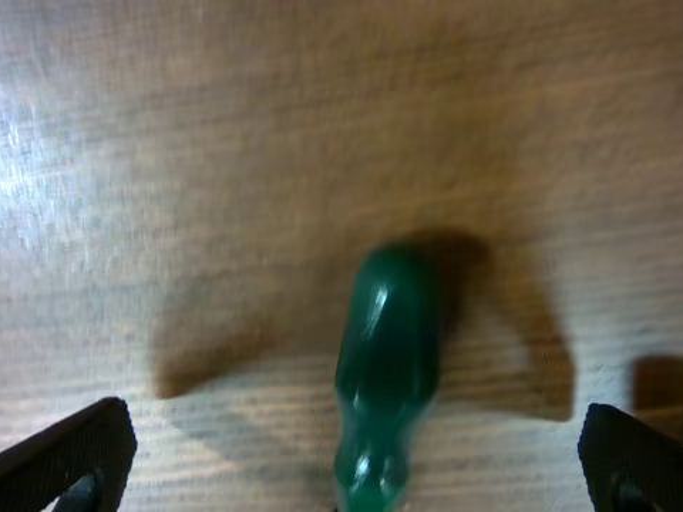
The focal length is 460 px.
Operator: distance from camera to the point at column 551, row 431?
A. 33.1 cm
B. 18.5 cm
C. 5.8 cm
D. 10.3 cm
Robot: D
Operator: Give me the depth of the point at column 345, row 312.
A. 6.6 cm
B. 9.7 cm
Robot: B
Operator: Need depth of the point at column 262, row 232 from the camera.
A. 5.7 cm
B. 9.3 cm
C. 3.5 cm
Robot: B
Operator: Quick one: depth of the point at column 26, row 398?
A. 10.7 cm
B. 27.0 cm
C. 6.8 cm
D. 17.0 cm
Robot: A
